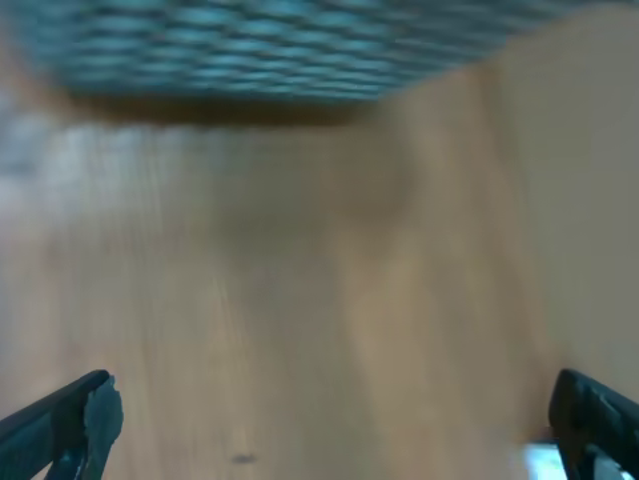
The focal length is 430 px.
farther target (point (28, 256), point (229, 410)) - point (229, 410)
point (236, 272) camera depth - 14.3 in
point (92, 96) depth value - 12.7 in
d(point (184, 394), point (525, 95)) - 24.8 in
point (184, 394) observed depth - 12.8 in
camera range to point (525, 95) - 25.7 in
